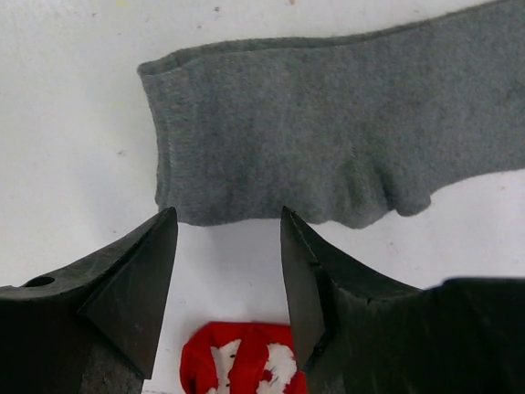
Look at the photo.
Input: If a divider were set up midway between the grey sock located at column 324, row 156 and the red sock located at column 241, row 367, which compartment would the grey sock located at column 324, row 156 end up in, from the camera's view: left or right?
Output: right
Input: If someone looked at this image through the back of the sheet, on which side of the grey sock located at column 324, row 156 would they see the red sock located at column 241, row 367, left or right?
Output: right
